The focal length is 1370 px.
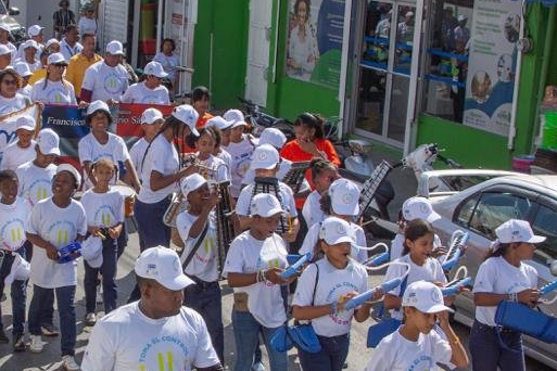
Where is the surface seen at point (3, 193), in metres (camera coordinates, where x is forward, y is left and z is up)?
(10.68, 2.16, -0.06)

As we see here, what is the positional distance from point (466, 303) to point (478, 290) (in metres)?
3.01

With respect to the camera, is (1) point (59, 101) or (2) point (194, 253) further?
(1) point (59, 101)

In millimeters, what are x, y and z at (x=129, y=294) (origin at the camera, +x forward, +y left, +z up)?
(12585, 1376, -1008)

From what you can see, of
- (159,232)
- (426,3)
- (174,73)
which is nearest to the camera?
(159,232)

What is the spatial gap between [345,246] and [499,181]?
3994 millimetres

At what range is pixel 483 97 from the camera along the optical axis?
62.2ft

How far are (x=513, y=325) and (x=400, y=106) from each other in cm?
1283

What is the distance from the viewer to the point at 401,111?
21.0 meters

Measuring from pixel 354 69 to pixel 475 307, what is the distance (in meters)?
13.2

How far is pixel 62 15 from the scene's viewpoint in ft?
109

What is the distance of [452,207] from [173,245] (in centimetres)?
246

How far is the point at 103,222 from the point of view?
34.1 feet

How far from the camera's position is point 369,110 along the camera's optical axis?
21.9 m

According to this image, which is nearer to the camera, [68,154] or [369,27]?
[68,154]

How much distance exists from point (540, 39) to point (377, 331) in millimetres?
10769

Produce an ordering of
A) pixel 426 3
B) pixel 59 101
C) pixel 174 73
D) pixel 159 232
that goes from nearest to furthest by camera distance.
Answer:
pixel 159 232, pixel 59 101, pixel 426 3, pixel 174 73

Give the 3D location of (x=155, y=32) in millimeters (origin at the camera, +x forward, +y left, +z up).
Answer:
(29327, 2617, 3260)

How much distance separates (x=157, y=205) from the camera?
11.6 meters

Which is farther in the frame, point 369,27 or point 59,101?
point 369,27

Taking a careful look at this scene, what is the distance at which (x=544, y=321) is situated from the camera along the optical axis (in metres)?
8.23

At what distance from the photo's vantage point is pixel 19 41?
26.9m

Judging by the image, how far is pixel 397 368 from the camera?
691 centimetres
